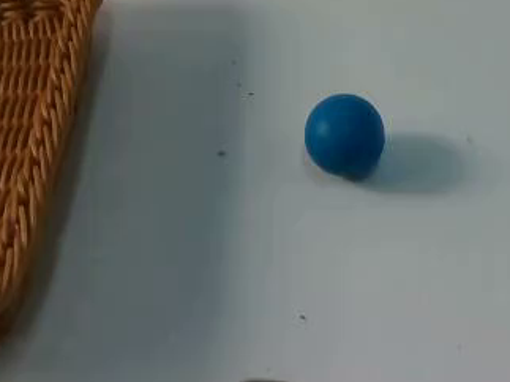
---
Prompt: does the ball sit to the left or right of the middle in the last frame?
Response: right

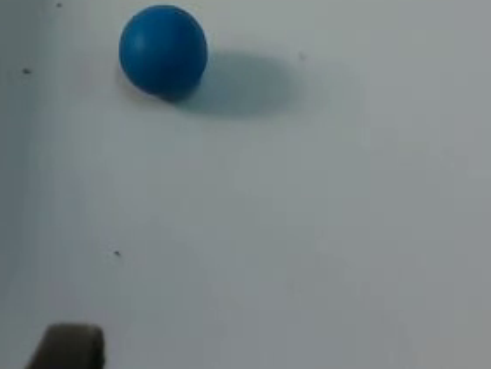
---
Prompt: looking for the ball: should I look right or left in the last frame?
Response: left

